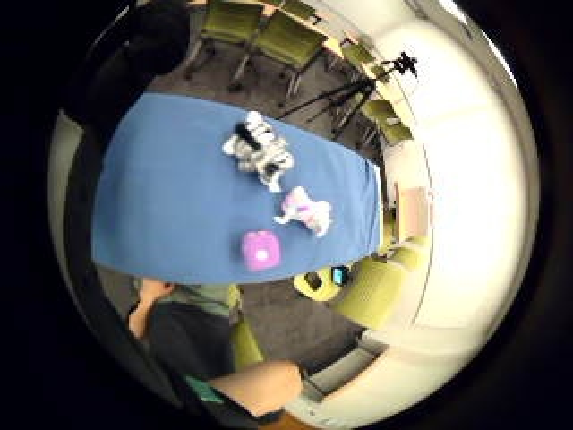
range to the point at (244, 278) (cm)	30
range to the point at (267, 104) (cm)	112
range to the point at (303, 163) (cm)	42
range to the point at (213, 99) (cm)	86
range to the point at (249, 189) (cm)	33
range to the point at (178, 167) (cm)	23
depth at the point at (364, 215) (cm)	59
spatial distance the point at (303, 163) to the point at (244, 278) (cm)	37
